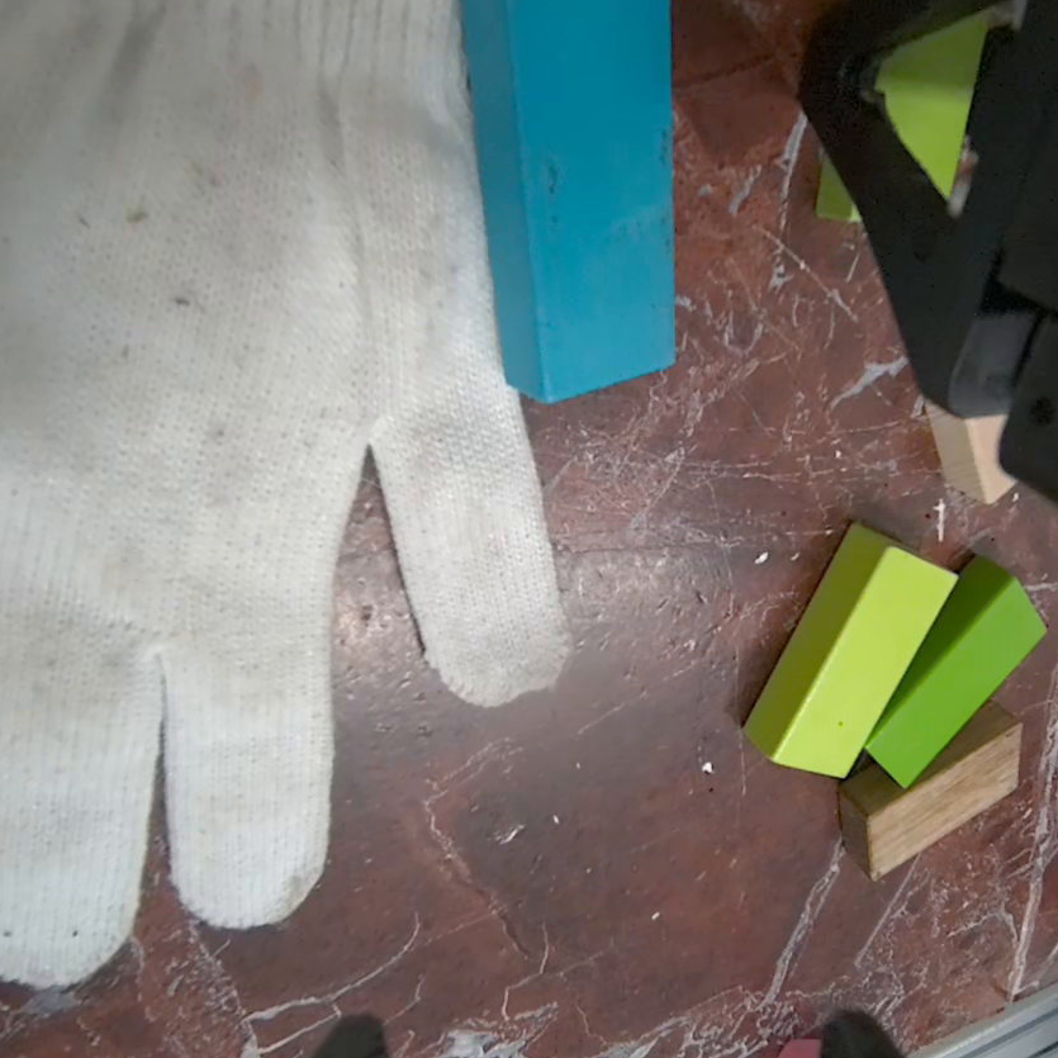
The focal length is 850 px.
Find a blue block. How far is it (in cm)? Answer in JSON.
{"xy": [563, 17], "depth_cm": 12.4}
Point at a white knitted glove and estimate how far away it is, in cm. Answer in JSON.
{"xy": [31, 275], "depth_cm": 11.8}
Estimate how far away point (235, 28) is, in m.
0.116
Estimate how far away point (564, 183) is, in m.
0.133
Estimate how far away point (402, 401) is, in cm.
14.7
